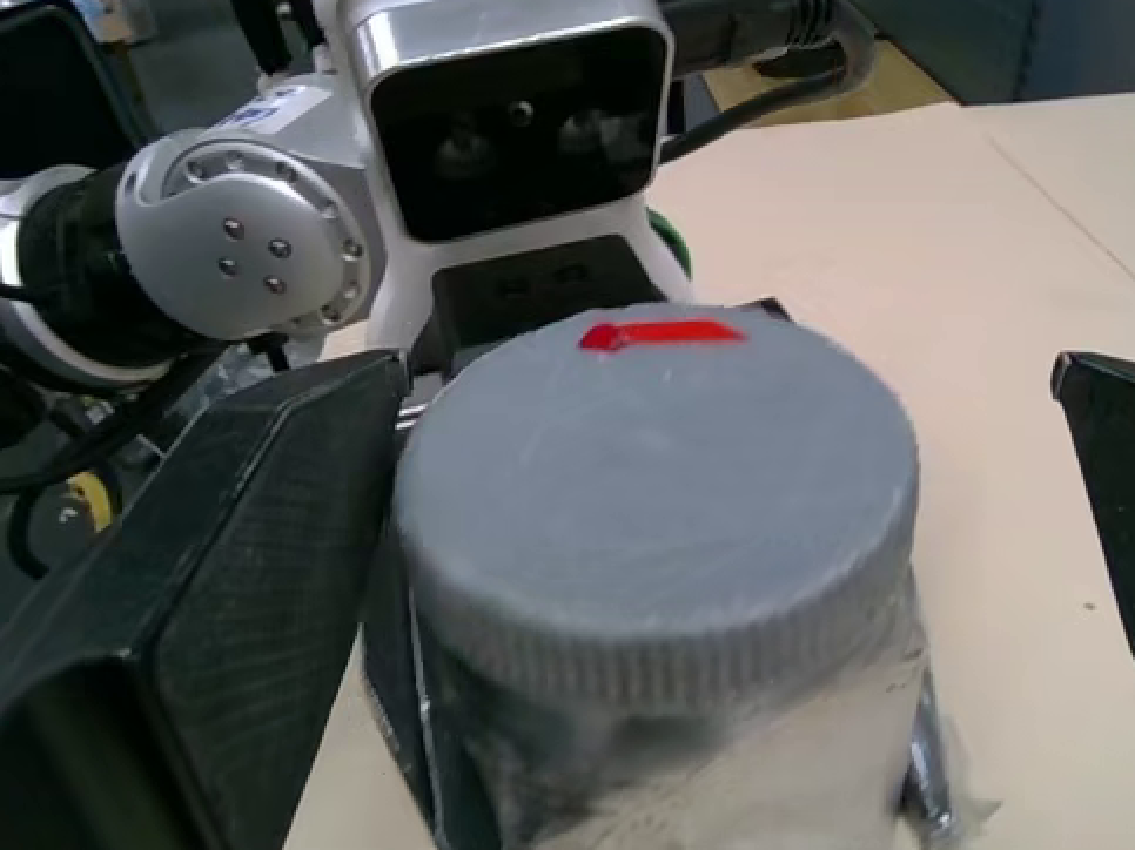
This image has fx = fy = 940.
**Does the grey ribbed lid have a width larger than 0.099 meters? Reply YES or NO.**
NO

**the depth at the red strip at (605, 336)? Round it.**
Roughly 0.09 meters from the viewpoint.

